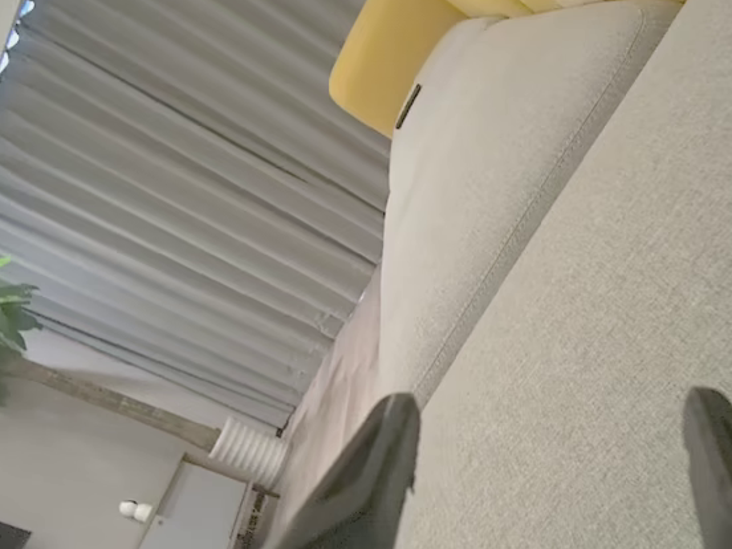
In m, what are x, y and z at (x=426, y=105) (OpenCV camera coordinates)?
(0.153, -0.414, 1.690)

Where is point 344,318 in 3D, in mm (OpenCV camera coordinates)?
(-127, 283, 4263)

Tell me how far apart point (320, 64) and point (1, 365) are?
217.7 cm

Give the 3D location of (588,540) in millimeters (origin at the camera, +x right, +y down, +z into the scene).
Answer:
(75, 92, 209)

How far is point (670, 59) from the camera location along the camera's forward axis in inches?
14.57

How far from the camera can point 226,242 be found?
13.632ft

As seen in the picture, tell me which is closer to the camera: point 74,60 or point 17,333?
point 17,333

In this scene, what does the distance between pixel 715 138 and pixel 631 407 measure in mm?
127

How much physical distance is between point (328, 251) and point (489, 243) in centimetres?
347.1

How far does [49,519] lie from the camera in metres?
3.16

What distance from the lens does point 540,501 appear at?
0.812 ft

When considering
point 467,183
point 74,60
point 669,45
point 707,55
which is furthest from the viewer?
point 74,60

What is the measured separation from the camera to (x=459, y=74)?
1416mm

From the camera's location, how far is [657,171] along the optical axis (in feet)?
0.98

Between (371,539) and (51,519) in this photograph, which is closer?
(371,539)

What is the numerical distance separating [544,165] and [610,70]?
0.11 meters

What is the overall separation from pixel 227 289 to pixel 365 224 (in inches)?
35.88

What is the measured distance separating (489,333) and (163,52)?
376.7cm

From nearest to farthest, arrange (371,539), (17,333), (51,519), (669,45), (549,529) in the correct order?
(371,539) < (549,529) < (669,45) < (51,519) < (17,333)

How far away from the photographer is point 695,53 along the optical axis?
333 mm

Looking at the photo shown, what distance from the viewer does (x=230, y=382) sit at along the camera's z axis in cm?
446.0

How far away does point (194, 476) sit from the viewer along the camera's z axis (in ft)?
10.63

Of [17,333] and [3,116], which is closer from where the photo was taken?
[17,333]
